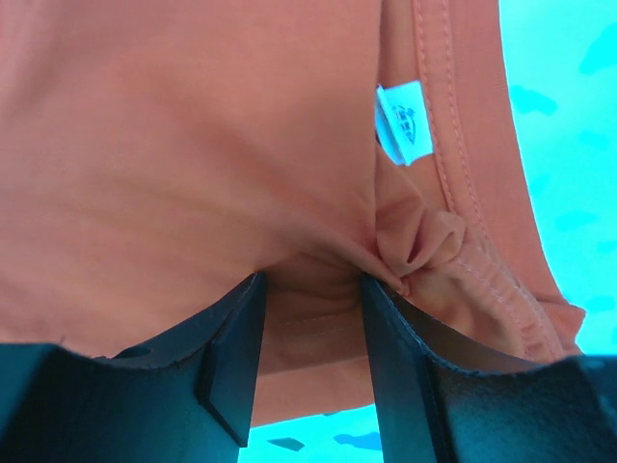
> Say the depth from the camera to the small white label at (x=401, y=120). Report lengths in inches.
about 5.1 in
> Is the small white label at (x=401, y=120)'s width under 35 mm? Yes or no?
yes
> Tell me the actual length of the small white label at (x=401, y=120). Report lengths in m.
about 0.026 m
